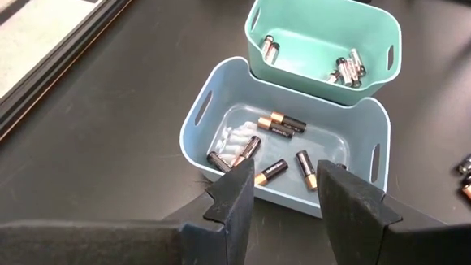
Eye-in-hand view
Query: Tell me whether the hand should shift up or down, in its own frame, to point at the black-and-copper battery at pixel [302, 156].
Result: down
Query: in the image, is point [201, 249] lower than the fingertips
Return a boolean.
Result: true
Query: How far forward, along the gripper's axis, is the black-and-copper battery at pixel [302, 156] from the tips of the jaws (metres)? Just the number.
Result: 0.193
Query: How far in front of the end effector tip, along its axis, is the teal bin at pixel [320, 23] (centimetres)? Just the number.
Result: 35.5
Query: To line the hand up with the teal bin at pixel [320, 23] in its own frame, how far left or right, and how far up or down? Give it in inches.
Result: right by 3.2 and up by 2.7
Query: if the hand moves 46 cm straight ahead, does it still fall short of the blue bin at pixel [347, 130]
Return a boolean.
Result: false
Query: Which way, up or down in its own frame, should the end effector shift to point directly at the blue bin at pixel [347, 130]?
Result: down
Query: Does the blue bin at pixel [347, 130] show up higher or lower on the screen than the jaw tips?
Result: higher
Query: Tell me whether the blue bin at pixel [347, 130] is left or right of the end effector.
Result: right
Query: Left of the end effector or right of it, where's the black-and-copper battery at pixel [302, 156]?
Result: right
